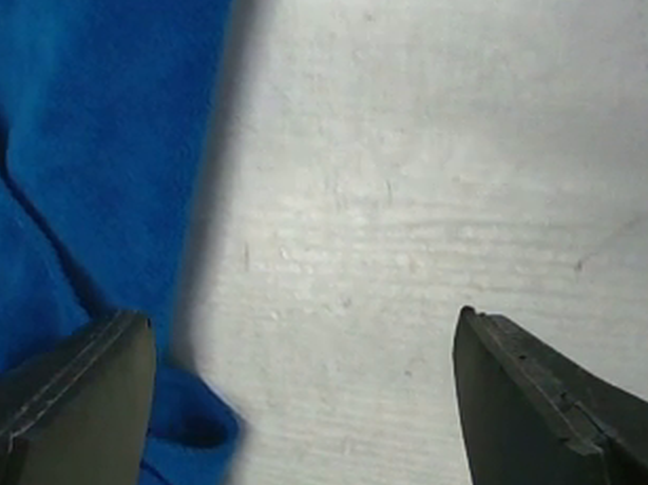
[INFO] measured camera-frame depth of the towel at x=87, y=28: 0.232m
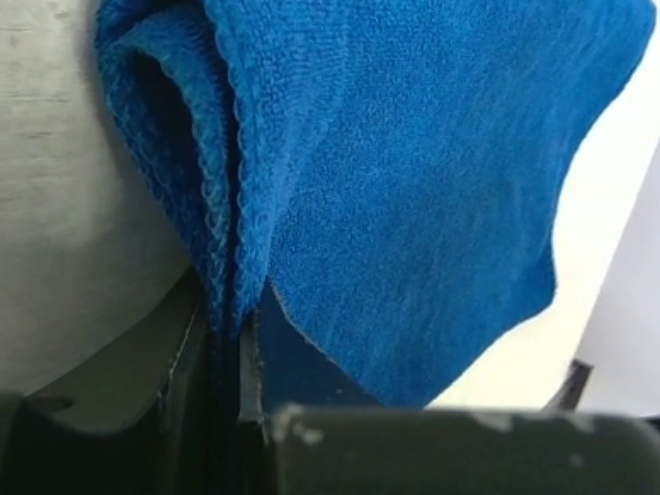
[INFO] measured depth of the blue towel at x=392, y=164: 0.184m
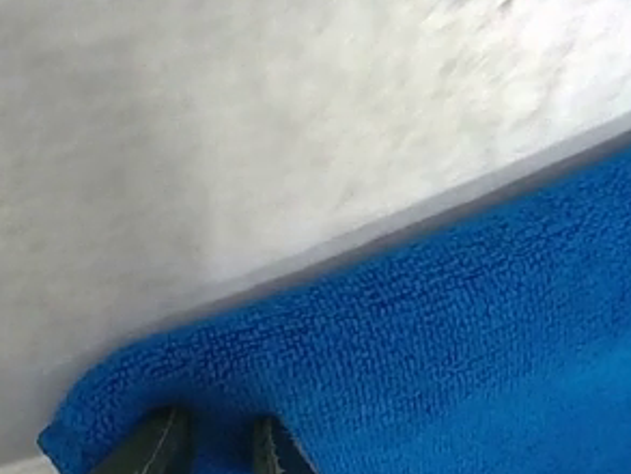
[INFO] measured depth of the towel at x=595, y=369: 0.190m
